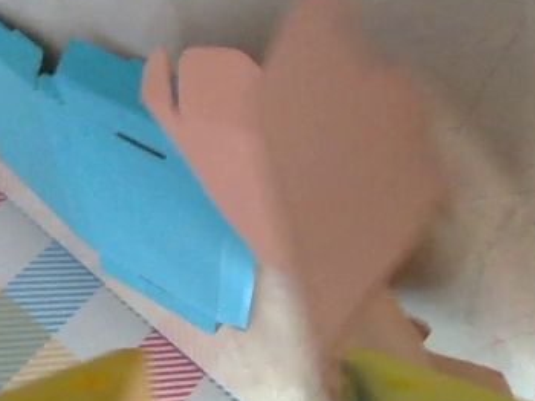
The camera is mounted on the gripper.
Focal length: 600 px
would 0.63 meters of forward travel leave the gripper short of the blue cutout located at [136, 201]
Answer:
no
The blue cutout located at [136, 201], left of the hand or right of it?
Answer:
left
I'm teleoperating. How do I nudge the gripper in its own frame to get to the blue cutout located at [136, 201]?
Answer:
left by 0.074 meters / down by 0.155 meters / forward by 0.315 meters
